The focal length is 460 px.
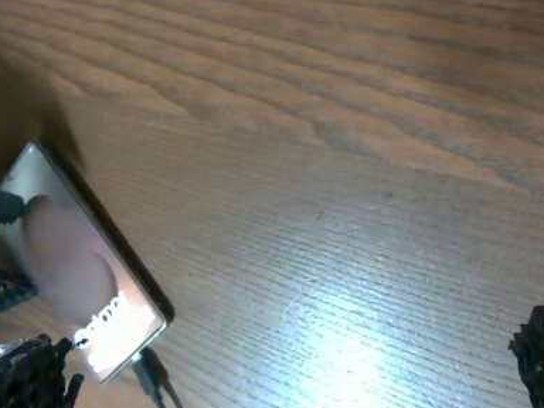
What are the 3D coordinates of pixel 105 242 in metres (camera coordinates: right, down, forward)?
(-0.109, 0.026, 0.304)

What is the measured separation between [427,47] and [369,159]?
62mm

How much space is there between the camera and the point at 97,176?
1.035 ft

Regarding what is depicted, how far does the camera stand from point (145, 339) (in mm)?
296

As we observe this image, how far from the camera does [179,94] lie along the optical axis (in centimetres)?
28.4

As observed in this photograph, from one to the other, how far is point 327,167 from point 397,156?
1.46 inches

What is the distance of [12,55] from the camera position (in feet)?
1.121

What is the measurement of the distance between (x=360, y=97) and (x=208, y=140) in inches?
3.71

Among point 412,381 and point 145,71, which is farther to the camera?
point 145,71

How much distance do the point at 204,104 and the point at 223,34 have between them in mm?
42

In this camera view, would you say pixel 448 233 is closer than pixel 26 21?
Yes

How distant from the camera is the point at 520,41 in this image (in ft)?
0.679

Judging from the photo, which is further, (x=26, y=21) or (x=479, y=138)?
(x=26, y=21)

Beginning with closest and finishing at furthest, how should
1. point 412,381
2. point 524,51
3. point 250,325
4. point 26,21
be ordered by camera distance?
point 524,51 < point 412,381 < point 250,325 < point 26,21

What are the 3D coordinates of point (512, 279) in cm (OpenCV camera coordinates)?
(11.3, 3.6, 21.5)

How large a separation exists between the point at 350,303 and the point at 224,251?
81 millimetres

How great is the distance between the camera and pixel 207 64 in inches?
10.79

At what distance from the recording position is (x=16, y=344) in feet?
1.254

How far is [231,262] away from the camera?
0.277 m

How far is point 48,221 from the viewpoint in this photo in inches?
12.74

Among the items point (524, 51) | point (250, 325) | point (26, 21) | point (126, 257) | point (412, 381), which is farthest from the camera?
point (26, 21)

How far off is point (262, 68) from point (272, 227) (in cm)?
9.0

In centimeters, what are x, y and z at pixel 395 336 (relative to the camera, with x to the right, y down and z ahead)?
(6.5, 6.9, 24.0)
